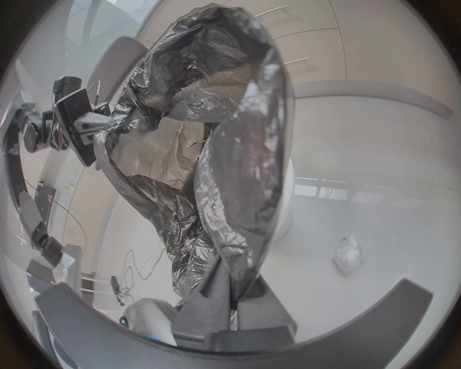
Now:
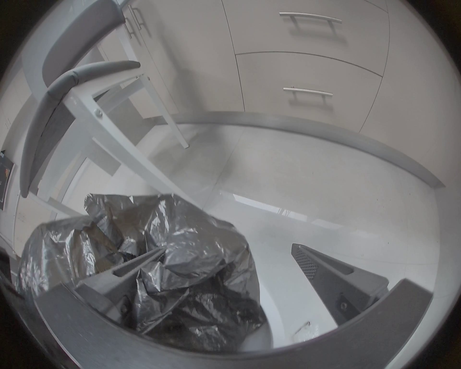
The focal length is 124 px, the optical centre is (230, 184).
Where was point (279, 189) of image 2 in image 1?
[294, 138]
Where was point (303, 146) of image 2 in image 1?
[308, 106]
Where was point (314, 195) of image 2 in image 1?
[323, 135]
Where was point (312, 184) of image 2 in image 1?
[320, 129]
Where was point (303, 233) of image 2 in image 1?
[319, 162]
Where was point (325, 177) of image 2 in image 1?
[330, 121]
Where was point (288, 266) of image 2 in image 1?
[311, 188]
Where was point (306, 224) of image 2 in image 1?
[320, 156]
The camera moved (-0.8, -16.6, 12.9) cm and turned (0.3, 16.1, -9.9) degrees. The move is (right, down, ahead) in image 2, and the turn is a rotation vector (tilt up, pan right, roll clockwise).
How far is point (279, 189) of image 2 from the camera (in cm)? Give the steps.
In image 1: (294, 138)
Lens distortion: too large to triangulate
Depth ≈ 38.8 cm
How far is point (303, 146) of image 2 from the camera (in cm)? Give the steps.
In image 1: (308, 106)
Lens distortion: too large to triangulate
Depth ≈ 45.9 cm
